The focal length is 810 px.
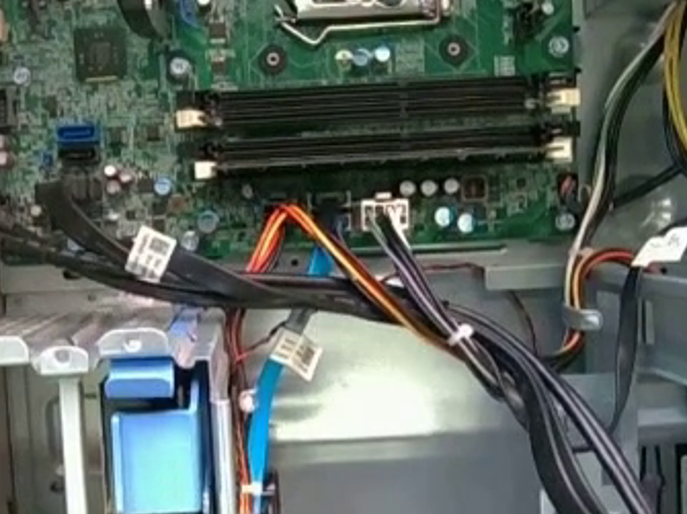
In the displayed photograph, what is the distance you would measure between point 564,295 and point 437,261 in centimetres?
5.3

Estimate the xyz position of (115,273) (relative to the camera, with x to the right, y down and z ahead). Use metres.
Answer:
(-0.079, 0.006, 0.274)

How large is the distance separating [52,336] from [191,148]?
0.131 m

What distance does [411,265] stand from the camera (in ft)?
0.980

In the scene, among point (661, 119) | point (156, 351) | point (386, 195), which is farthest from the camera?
point (661, 119)

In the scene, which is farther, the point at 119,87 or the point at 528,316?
the point at 528,316

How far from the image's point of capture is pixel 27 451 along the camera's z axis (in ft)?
1.125

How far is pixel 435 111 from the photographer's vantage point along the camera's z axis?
1.108 feet

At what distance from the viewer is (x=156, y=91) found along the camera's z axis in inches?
13.00

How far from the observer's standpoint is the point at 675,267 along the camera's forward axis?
28.7 cm

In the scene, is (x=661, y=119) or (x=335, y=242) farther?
(x=661, y=119)

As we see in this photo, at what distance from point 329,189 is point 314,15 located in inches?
2.80

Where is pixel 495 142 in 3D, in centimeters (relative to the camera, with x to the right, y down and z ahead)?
(6.1, -4.7, 34.1)

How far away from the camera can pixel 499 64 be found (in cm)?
34.6

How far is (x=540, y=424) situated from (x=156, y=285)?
135mm

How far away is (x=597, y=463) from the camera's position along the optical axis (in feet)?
0.963

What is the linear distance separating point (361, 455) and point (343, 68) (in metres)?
0.169

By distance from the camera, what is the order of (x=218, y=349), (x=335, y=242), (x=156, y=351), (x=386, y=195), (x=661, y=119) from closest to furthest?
1. (x=156, y=351)
2. (x=218, y=349)
3. (x=335, y=242)
4. (x=386, y=195)
5. (x=661, y=119)

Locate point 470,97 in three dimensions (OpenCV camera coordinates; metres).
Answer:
(0.051, -0.065, 0.339)

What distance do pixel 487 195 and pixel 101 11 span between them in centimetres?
17.7

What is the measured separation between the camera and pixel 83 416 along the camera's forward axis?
0.661 ft

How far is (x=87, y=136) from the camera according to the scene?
1.061ft

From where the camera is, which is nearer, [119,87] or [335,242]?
[335,242]
